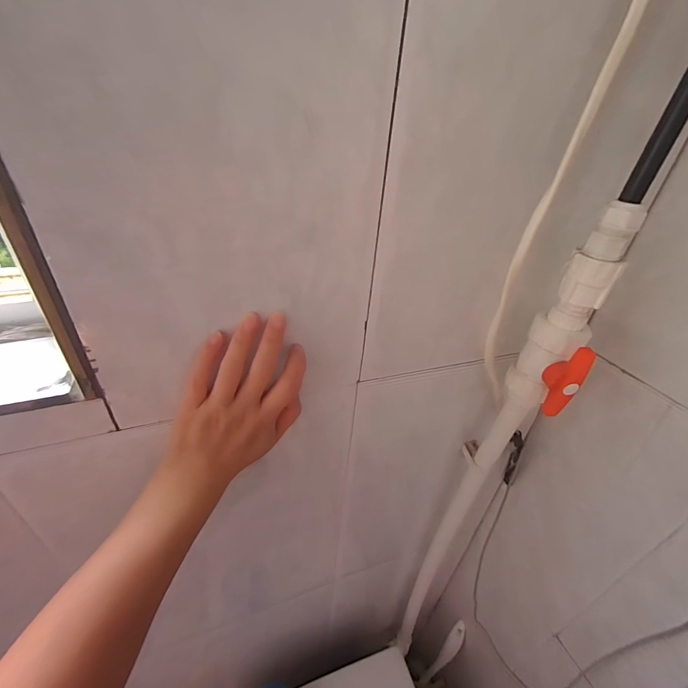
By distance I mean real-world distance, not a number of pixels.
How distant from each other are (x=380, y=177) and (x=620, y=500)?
48.5 cm

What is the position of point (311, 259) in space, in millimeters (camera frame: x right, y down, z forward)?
(-25, -63, 258)

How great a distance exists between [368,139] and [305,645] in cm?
91.7

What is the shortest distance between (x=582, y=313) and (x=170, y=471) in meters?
0.388

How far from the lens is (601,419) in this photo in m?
0.436

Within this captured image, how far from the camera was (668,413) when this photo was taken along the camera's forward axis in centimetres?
36.9

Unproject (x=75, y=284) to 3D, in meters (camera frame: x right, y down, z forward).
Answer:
(-0.165, -0.037, 0.214)

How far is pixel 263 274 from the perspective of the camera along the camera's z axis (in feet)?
0.830

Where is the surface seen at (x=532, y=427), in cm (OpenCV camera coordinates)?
(28.7, 12.6, 52.7)

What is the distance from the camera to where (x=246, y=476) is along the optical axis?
2.176 ft

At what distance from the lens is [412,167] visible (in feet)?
0.811

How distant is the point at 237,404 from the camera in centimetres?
26.5

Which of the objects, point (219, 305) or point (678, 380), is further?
point (678, 380)

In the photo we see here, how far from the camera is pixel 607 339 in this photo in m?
0.410

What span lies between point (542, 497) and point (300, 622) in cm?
50.5

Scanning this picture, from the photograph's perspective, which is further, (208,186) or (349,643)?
(349,643)

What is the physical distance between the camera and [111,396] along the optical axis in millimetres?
265

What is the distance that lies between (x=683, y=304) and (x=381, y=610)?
0.921 meters

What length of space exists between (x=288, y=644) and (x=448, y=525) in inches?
17.14

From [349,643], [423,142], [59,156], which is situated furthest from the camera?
[349,643]

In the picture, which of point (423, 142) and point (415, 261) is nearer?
point (423, 142)

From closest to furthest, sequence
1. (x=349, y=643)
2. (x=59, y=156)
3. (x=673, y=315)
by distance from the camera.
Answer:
(x=59, y=156), (x=673, y=315), (x=349, y=643)

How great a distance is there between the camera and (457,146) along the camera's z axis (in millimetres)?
249
